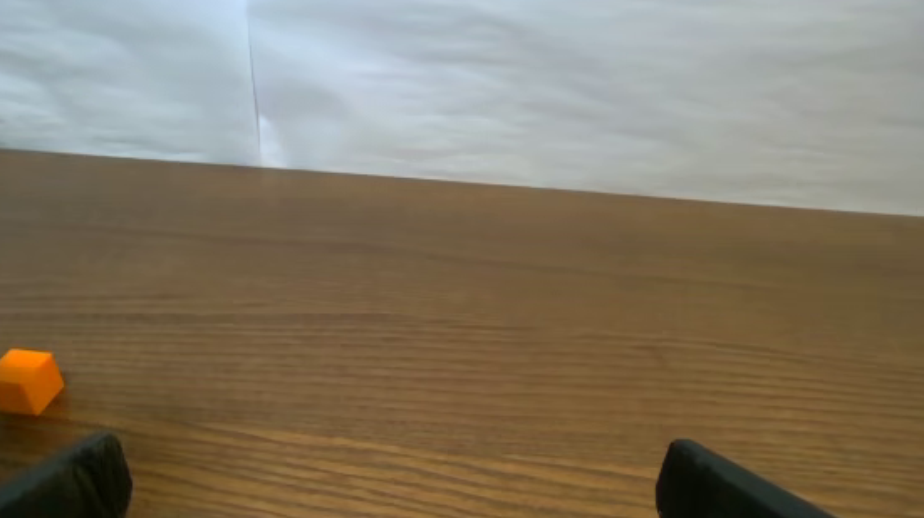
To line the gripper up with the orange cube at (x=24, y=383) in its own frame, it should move 21.3 centimeters to the left and 11.6 centimeters down.
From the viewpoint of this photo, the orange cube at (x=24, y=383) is 31.1 centimeters away.
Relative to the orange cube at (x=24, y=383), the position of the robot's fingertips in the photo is lower.
